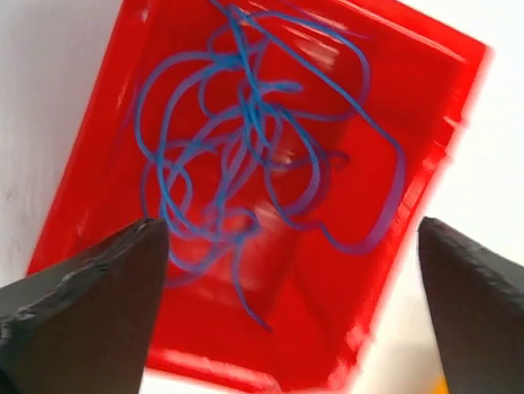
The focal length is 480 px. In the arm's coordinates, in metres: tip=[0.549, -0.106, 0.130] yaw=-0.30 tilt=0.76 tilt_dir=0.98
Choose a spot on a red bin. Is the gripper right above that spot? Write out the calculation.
Red bin: at (398, 97)
Going straight down, the gripper lands at: (241, 175)
Error right in the image: about 0.061 m
Error up in the image: about 0.040 m
Image right, in the arm's axes = (cos(yaw), sin(yaw)) = (cos(-0.30), sin(-0.30)) = (0.955, -0.296)
Image up, in the arm's axes = (-sin(yaw), cos(yaw)) = (0.296, 0.955)
Move = error right * image right + error up * image up = 0.061 * (0.955, -0.296) + 0.040 * (0.296, 0.955) = (0.070, 0.020) m
Target = tip + move = (0.549, -0.106) + (0.070, 0.020) = (0.619, -0.086) m
Distance to move = sqrt(0.070^2 + 0.020^2) = 0.073 m
Lined up (within 0.02 m)? 0.073 >= 0.02, so no
